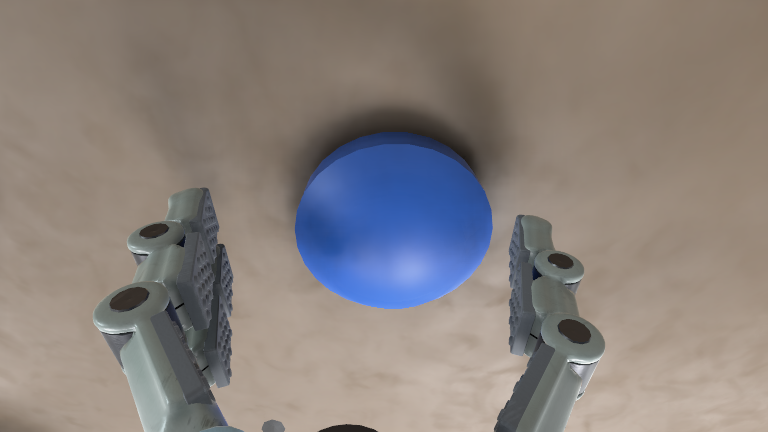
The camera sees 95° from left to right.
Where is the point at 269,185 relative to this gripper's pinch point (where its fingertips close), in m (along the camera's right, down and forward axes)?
(-0.047, -0.022, 0.017)

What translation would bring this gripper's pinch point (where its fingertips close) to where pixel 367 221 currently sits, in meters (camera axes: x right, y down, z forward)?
(0.000, -0.005, -0.009)

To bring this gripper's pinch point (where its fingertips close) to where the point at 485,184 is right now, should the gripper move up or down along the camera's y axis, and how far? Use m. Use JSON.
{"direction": "up", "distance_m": 0.022}

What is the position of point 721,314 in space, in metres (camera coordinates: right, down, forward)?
(0.205, 0.060, 0.214)

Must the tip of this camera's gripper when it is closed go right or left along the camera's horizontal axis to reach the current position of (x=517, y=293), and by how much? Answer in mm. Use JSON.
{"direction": "right", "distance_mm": 47}

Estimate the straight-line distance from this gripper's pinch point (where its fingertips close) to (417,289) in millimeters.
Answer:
33

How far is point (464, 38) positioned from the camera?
13.3cm

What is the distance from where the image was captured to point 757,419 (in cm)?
27.7

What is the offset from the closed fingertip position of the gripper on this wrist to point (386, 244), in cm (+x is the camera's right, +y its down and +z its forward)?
(0.7, 0.4, -0.8)

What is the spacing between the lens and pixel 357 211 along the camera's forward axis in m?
0.136

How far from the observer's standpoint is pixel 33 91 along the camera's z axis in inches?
5.50

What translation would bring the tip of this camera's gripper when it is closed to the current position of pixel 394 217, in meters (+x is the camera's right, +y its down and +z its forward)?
(0.010, -0.007, -0.011)

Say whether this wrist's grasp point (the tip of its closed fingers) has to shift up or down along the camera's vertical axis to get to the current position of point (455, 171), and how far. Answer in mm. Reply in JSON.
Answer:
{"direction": "up", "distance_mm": 25}

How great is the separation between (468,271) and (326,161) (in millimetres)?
81

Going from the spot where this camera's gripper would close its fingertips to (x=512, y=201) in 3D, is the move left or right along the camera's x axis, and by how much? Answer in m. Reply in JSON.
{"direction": "right", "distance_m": 0.068}

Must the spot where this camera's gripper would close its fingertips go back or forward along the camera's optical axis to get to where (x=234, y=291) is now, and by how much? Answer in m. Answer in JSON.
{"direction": "forward", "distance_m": 0.051}

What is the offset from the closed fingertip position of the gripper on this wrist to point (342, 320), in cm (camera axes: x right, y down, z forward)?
(-1.8, 5.5, 6.5)

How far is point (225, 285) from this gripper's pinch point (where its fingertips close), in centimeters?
5.9

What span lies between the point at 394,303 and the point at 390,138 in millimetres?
73

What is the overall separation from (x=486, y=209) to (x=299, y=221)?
0.081m
